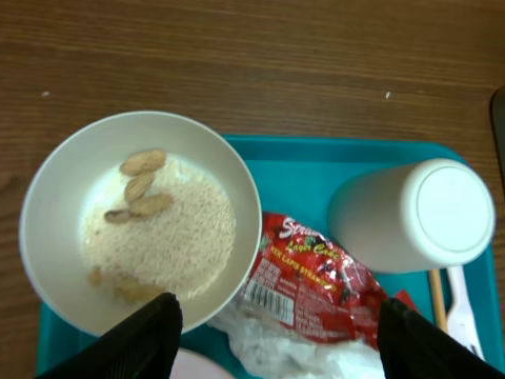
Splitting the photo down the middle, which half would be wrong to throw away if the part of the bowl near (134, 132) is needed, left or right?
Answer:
Left
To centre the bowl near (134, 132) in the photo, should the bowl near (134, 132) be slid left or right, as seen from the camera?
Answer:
Right
